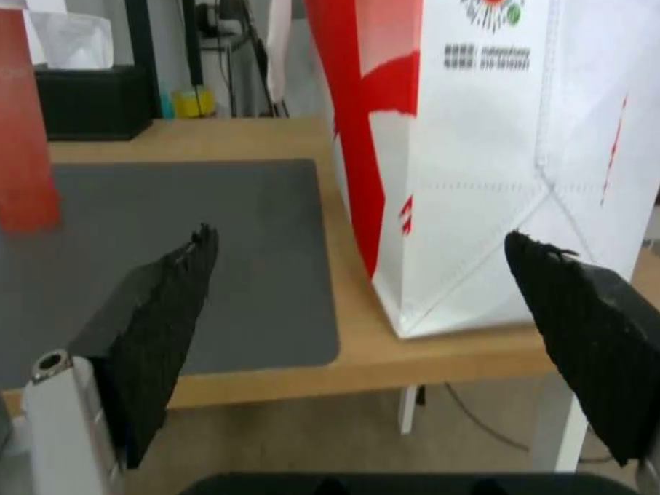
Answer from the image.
Which of the two, the point at x=102, y=342 or the point at x=161, y=246, is further from the camera?
Answer:
The point at x=161, y=246 lies farther out.
Looking at this photo, would you say the point at x=260, y=445 is nearer to the camera than the point at x=148, y=231?
Answer:
No.
Judging by depth only, is the point at x=623, y=254 nearer to the viewer than the point at x=236, y=16?
Answer:
Yes.
Tell me how far into the scene the point at x=506, y=47 sits, measured from the camera.
Answer:
0.20 meters.
What's the 3D distance the point at x=161, y=246 to the point at x=623, y=254?
Answer:
About 0.42 meters.
